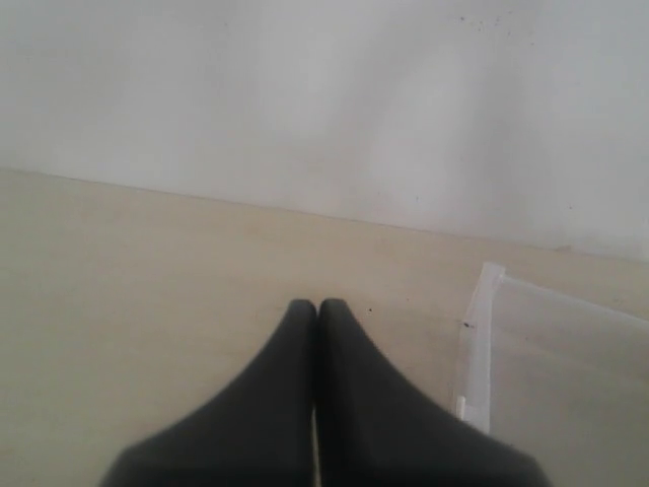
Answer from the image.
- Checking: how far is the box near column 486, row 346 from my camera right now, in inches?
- 15.8 in.
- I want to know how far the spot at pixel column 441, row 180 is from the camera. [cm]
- 56.8 cm.
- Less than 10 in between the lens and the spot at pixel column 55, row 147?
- No.
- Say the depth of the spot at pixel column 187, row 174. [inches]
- 23.1 in.
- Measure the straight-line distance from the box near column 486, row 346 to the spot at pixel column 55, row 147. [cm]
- 51.0 cm.
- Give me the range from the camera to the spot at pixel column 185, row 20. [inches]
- 20.1 in.
